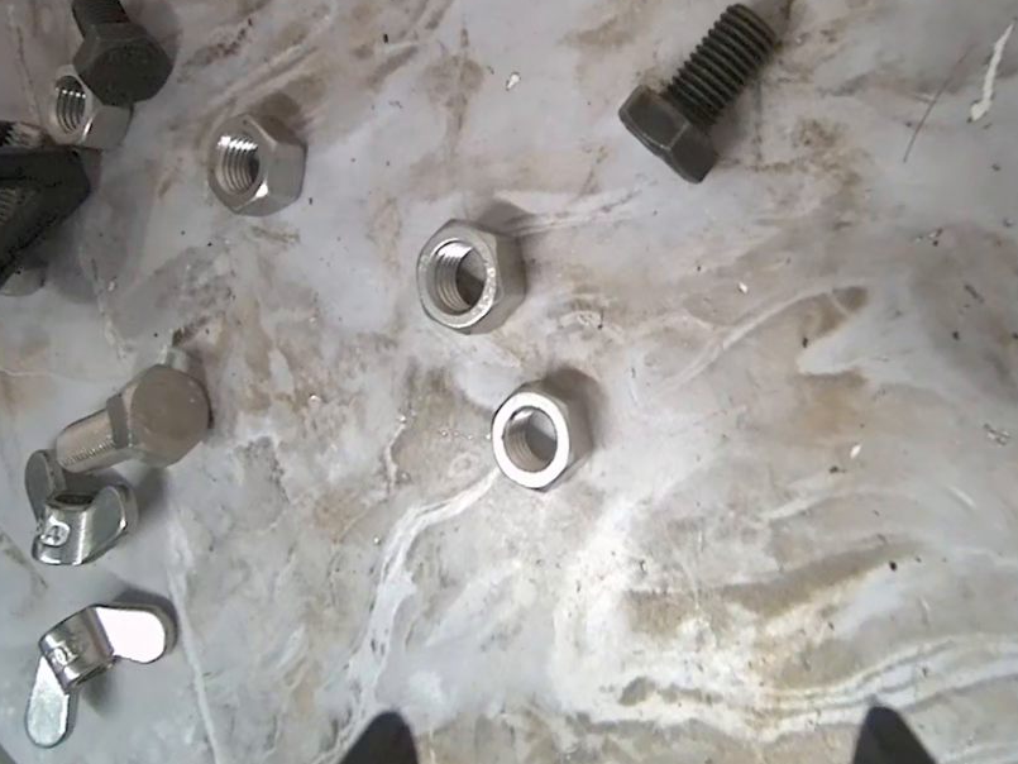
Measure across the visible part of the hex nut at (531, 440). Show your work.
Real size ≈ 2.4 cm
Endpoints: (501, 471), (573, 399)
Size in the image = √((573 - 501)² + (471 - 399)²) = 102 px
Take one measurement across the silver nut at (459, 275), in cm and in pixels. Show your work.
Real size ≈ 2.8 cm
Endpoints: (417, 261), (522, 297)
Size in the image = √((522 - 417)² + (297 - 261)²) = 111 px
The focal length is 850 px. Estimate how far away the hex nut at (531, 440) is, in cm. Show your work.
Distance from the camera = focal length × real size / size in the image = 850 × 2.4 / 102 = 20.0 cm
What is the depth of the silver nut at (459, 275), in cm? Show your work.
Distance from the camera = focal length × real size / size in the image = 850 × 2.8 / 111 = 21.4 cm
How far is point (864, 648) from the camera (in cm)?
17.8
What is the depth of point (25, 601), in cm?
28.5
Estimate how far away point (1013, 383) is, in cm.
16.7
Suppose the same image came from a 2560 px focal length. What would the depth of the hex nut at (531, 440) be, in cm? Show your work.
Distance from the camera = focal length × real size / size in the image = 2560 × 2.4 / 102 = 60.2 cm
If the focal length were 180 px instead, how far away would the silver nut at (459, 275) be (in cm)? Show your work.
Distance from the camera = focal length × real size / size in the image = 180 × 2.8 / 111 = 4.5 cm
